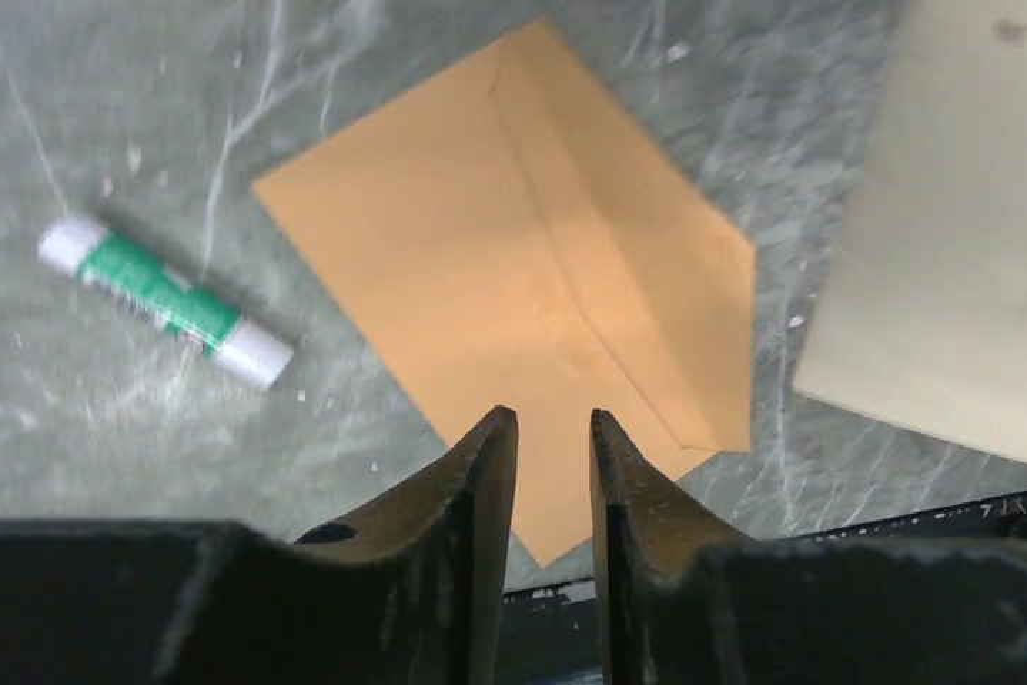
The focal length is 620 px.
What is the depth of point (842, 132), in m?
0.287
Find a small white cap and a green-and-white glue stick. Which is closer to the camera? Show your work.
Small white cap: at (253, 356), depth ≈ 22.5 cm
Green-and-white glue stick: at (93, 256), depth ≈ 20.1 cm
Depths: 20.1 < 22.5
Answer: green-and-white glue stick
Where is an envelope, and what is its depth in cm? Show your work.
Position in the image: (535, 270)
Edge pixels: (405, 93), (692, 467)
Apparent size = √((692 - 405)² + (467 - 93)²) = 471 px
Real size ≈ 22.0 cm
Depth = focal length × real size / apparent size = 620 × 22.0 / 471 = 29.0 cm
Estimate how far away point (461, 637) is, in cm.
8.1
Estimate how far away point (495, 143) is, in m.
0.243
